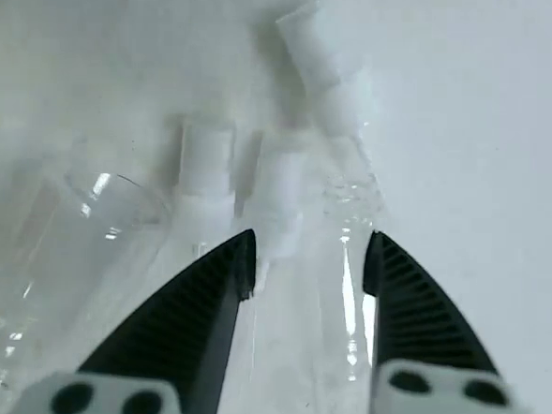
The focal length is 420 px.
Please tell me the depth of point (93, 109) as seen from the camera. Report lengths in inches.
Close to 6.0 inches.

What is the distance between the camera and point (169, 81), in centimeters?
About 15.2 centimeters from the camera.

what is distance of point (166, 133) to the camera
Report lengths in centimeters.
I'd say 15.7 centimeters.

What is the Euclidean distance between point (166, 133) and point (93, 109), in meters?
Around 0.026 meters.

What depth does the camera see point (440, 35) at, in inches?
About 6.5 inches from the camera.

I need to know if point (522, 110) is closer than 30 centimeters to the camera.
Yep

